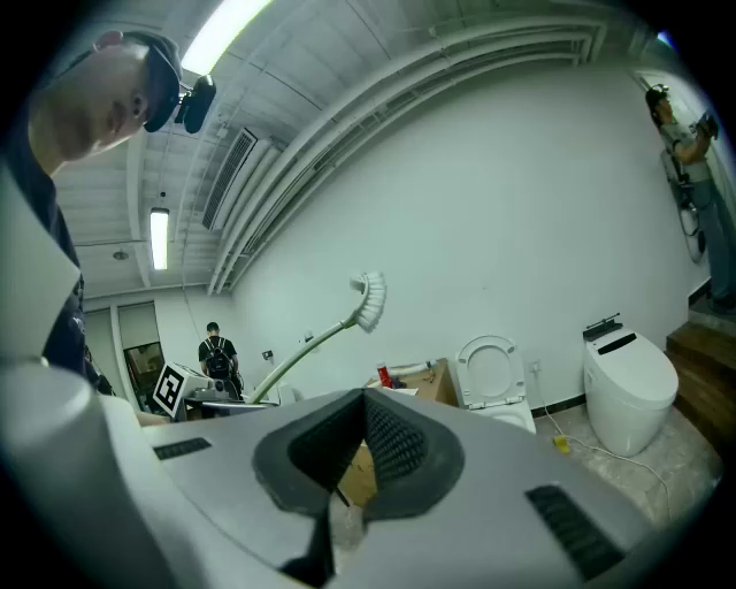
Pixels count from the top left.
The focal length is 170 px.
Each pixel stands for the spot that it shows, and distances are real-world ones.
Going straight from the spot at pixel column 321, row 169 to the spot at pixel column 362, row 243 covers 86 centimetres.
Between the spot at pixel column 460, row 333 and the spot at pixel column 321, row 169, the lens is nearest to the spot at pixel column 460, row 333.
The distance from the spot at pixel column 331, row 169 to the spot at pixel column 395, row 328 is 148 centimetres.
